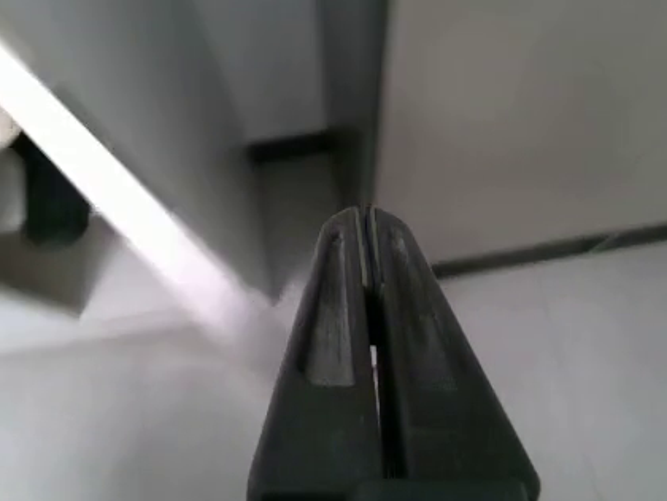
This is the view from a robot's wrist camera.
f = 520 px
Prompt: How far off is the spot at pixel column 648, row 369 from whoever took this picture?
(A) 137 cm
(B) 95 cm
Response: (B) 95 cm

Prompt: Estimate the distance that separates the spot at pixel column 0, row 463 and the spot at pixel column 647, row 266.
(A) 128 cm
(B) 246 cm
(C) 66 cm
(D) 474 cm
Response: (A) 128 cm

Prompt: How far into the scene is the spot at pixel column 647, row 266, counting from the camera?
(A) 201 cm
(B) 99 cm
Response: (B) 99 cm

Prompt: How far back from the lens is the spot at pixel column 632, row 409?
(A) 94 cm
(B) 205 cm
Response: (A) 94 cm

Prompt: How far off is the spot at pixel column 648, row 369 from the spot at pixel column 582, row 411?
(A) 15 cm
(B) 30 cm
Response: (A) 15 cm

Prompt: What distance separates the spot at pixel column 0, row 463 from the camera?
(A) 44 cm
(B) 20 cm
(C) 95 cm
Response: (C) 95 cm

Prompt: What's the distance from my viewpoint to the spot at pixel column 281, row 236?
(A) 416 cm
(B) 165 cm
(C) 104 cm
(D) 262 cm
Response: (C) 104 cm

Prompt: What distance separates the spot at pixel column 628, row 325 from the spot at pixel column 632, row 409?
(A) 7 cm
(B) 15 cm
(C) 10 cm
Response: (B) 15 cm

